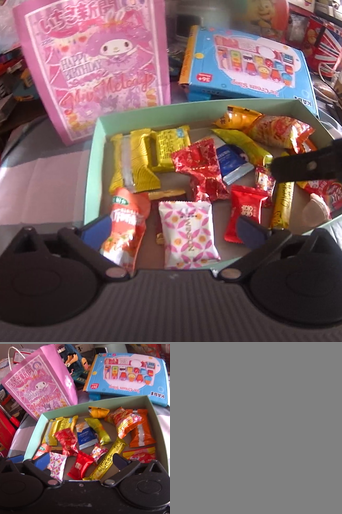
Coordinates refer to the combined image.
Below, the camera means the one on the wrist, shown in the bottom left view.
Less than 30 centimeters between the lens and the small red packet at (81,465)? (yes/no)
Yes.
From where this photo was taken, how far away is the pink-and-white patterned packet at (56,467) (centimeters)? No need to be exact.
24 centimeters.
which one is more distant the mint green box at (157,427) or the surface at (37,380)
The surface at (37,380).
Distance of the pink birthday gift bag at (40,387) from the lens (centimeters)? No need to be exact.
30 centimeters.
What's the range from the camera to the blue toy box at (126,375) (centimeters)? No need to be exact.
30 centimeters.
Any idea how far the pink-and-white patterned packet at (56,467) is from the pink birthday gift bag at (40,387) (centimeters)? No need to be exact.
27 centimeters.
